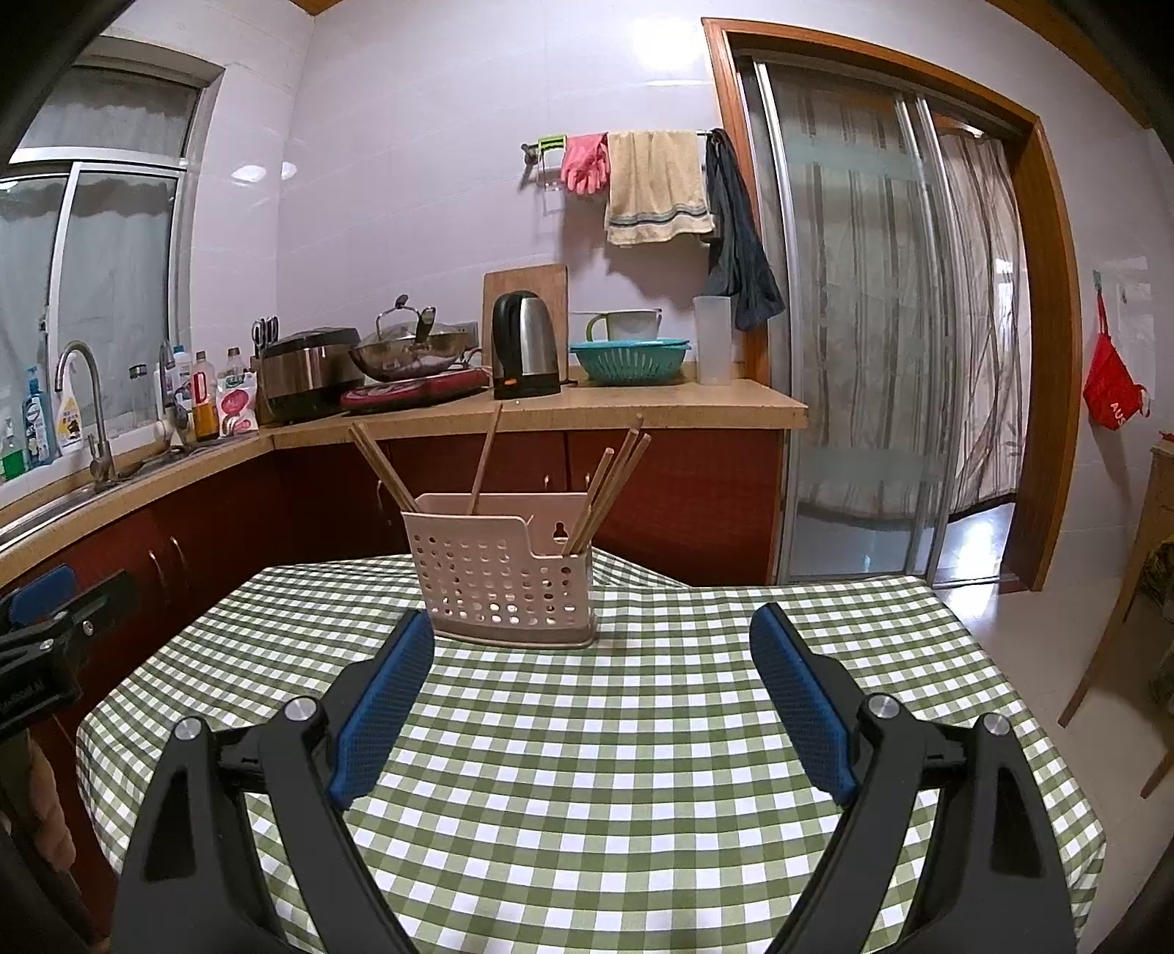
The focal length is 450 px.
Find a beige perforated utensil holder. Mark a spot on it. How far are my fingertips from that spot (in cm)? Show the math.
Where the fingertips would meet: at (594, 618), depth ≈ 12.9 cm
Beige perforated utensil holder: at (495, 574), depth ≈ 41.7 cm
Forward = object depth − fingertip depth = 41.7 − 12.9 = 28.8 cm
Right of the fingertips ≈ -9.1 cm
Down from the fingertips ≈ 4.0 cm
Distance = √(forward² + right² + down²) = √(28.8² + (-9.1)² + 4.0²) = 30.5 cm
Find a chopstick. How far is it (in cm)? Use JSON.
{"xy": [381, 465], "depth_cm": 39.5}
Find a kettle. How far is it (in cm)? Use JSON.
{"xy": [523, 332], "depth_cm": 87.6}
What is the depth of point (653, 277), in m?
1.17
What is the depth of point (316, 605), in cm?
51.5
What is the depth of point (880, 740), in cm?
6.1
